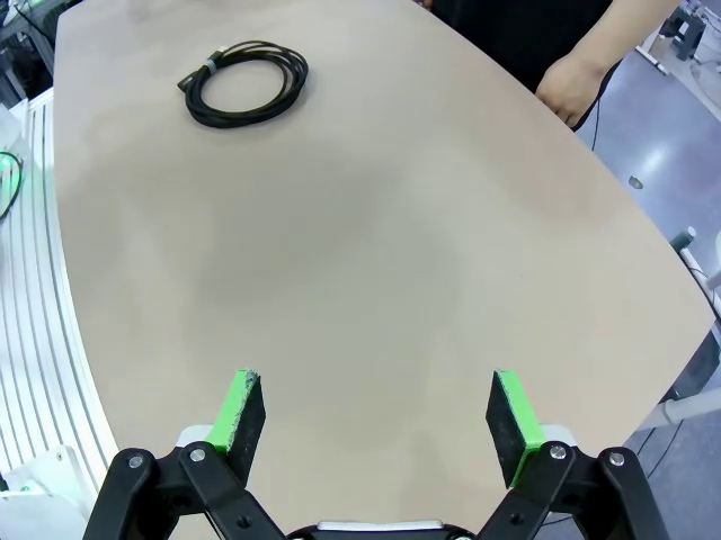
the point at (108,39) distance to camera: 52.9 centimetres.
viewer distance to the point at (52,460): 38.0 centimetres.
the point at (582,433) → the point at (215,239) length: 37.8 centimetres.
